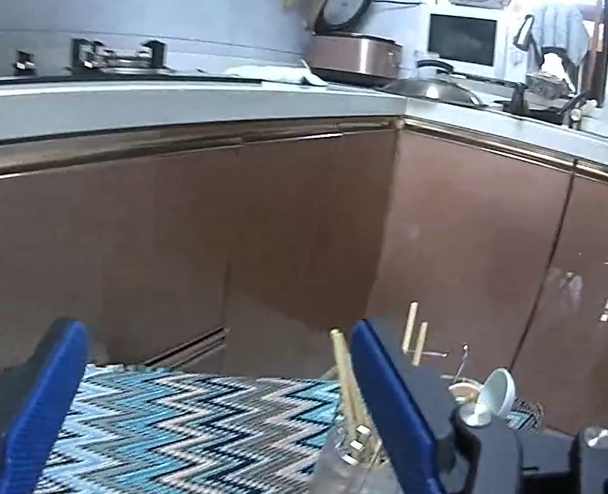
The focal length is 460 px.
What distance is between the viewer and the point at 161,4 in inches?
41.13

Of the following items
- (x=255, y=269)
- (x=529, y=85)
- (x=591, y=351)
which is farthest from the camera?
(x=529, y=85)

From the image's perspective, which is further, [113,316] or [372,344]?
[113,316]

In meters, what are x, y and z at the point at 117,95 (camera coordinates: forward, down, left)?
(0.434, -0.158, 0.192)

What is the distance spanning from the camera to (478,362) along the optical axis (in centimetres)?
114.4

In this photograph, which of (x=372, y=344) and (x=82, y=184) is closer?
(x=372, y=344)

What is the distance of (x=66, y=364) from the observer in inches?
3.84

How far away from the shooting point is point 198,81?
662 mm

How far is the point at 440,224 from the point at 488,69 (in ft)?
2.168

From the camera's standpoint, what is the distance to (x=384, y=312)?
127.1cm

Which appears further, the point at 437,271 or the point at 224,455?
the point at 437,271

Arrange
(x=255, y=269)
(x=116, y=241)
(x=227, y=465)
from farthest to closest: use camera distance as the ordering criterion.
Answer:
(x=255, y=269)
(x=116, y=241)
(x=227, y=465)

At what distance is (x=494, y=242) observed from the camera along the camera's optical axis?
105.3cm

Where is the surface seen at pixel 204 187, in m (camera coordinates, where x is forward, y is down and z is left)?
(0.601, -0.079, 0.133)

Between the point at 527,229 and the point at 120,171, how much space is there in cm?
90.1

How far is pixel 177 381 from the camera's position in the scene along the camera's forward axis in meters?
0.534

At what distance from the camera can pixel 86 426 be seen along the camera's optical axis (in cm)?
43.4

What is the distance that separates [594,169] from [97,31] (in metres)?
1.197

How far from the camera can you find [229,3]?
124.1 cm

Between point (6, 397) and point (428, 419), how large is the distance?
0.281 ft

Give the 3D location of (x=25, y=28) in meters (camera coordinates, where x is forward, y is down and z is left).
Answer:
(0.777, -0.467, 0.588)

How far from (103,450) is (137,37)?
0.991 metres

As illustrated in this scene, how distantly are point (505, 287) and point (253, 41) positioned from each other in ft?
3.450
